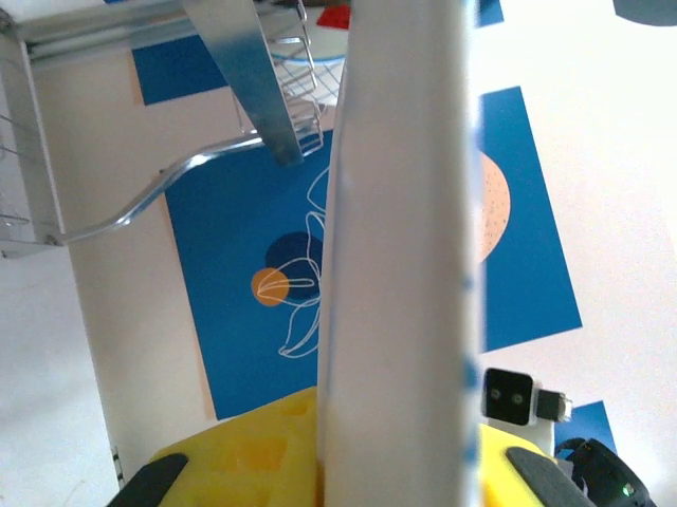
- Distance of the surface at (138,71) from the lens?
- 68.3 cm
- Estimate the true distance between the surface at (239,351) and the surface at (196,143).
- 34.7 cm
- Which one's nearer, the surface at (402,207) or the surface at (635,150)?
- the surface at (402,207)
- What's the z-distance of the surface at (509,171) from the camera?
- 68.9 cm
- Give me the depth of the surface at (83,114).
- 67.9 cm
- Guess how far the surface at (196,143) is from the lens.
- 68.1 cm
- What's the depth to the surface at (239,351)?
- 67.0 cm
